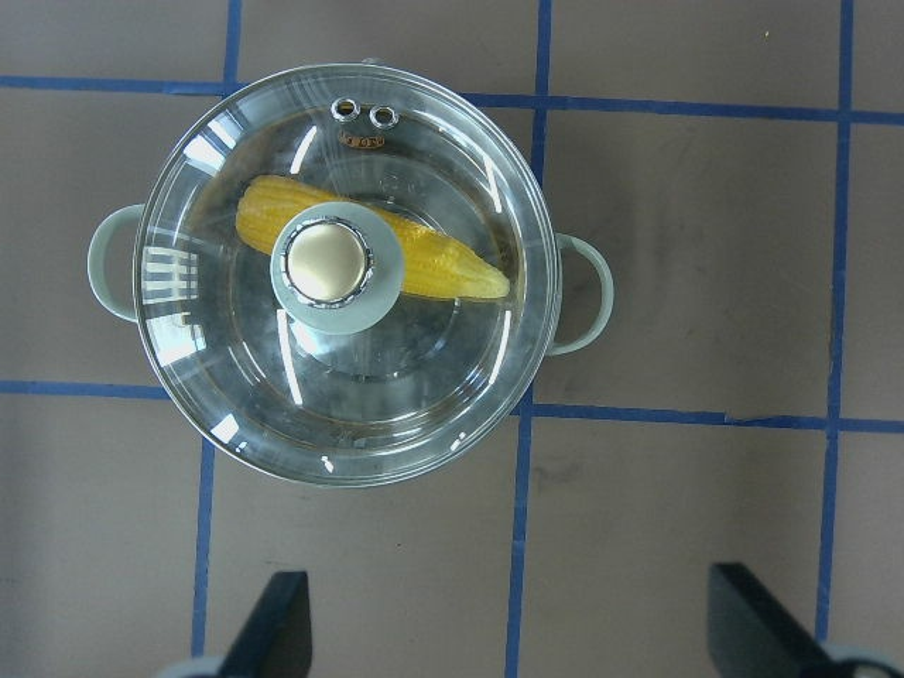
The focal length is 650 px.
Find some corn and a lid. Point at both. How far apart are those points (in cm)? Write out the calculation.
Corn: pixel (444, 269), depth ≈ 41.8 cm
Lid: pixel (334, 359), depth ≈ 46.1 cm
Difference in the image plane ≈ 9.9 cm
Depth difference = 46.1 - 41.8 = 4.3 cm
Distance = sqrt(difference in the image plane^2 + depth difference^2) = sqrt(9.9^2 + 4.3^2) = 10.8 cm
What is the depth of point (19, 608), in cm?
50.9
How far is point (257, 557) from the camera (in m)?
0.507
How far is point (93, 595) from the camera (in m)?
0.508
